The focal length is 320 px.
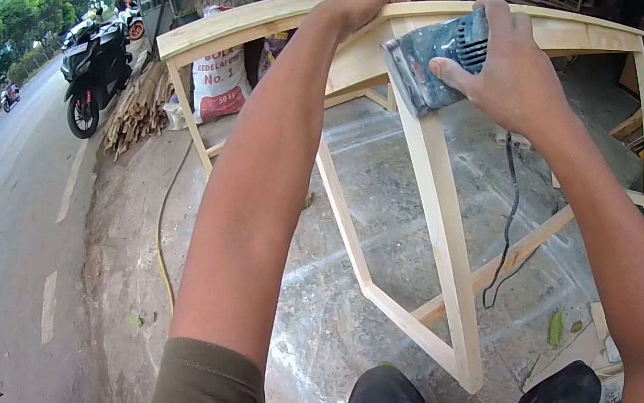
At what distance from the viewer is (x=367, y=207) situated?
1334 millimetres

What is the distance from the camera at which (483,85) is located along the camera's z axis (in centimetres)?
25.0

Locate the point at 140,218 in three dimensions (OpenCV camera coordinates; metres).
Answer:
(-0.960, 0.060, 1.491)

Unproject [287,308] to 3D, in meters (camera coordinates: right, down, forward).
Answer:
(-0.126, 0.357, 1.051)

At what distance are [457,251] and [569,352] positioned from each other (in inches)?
32.08

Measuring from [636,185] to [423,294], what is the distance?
167.5cm

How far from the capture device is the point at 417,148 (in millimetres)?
417

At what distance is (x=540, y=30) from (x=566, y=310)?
96.4 cm

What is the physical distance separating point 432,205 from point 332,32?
26.8 centimetres

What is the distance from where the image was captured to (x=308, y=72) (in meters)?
0.30

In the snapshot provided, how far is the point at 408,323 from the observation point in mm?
771

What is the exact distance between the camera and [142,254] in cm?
129.6

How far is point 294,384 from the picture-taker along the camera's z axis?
2.834 ft

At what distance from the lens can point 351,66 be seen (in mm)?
495

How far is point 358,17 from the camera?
32.6 cm

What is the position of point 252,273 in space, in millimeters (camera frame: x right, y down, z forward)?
(-52, 52, 230)
